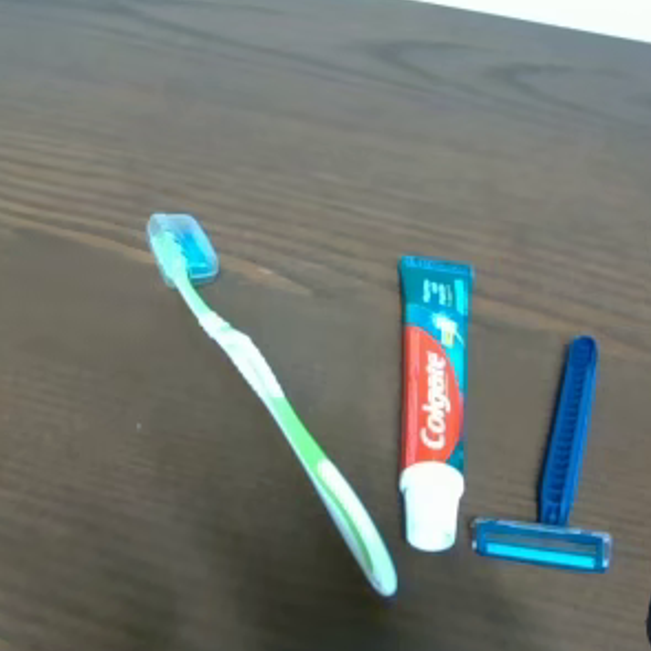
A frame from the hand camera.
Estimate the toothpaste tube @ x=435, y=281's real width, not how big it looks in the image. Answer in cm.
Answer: Around 2.1 centimeters across.
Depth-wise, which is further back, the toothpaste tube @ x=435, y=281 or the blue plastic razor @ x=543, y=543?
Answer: The toothpaste tube, I'd say.
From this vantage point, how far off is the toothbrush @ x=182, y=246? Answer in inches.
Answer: 12.5 inches, roughly.
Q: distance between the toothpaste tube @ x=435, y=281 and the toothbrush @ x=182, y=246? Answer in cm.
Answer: roughly 11.3 centimeters
